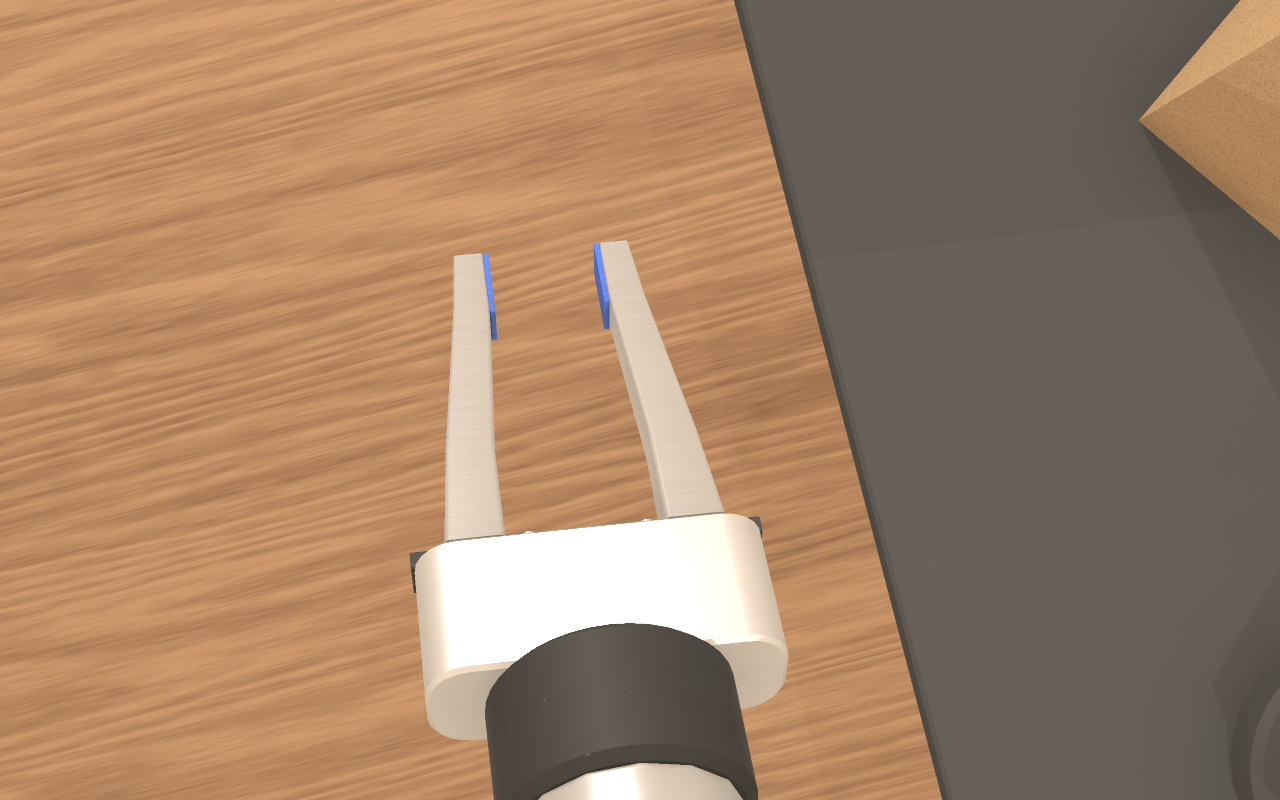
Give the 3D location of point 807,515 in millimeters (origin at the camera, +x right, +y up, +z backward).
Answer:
(130, -90, -1516)

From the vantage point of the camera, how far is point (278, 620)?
1517 millimetres

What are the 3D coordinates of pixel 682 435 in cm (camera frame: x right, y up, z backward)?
(1.3, -1.1, -59.2)

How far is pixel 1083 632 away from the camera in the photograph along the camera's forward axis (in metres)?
0.833

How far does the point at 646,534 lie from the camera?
55.4 centimetres

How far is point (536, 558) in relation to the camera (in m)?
0.548

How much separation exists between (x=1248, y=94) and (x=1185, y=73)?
9.9cm

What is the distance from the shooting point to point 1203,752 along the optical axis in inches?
32.76

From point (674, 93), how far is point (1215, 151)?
0.765 meters

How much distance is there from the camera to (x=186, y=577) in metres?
1.518

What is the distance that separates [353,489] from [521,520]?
0.436ft

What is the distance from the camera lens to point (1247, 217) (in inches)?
32.85

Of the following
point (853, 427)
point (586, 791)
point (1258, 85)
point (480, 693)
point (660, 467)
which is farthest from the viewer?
point (853, 427)

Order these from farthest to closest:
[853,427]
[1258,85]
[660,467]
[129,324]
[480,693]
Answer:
[129,324]
[853,427]
[1258,85]
[660,467]
[480,693]

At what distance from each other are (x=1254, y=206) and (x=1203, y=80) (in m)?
0.101

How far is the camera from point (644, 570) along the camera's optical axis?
546mm

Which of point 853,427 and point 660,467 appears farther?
point 853,427

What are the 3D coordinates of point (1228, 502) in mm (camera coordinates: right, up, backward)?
(251, -44, -833)

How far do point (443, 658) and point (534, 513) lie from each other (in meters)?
0.990

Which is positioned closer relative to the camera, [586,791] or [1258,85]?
[586,791]

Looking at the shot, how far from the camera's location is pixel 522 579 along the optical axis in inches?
21.38

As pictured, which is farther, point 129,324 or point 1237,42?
point 129,324

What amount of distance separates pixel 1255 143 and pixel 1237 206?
3.30 inches
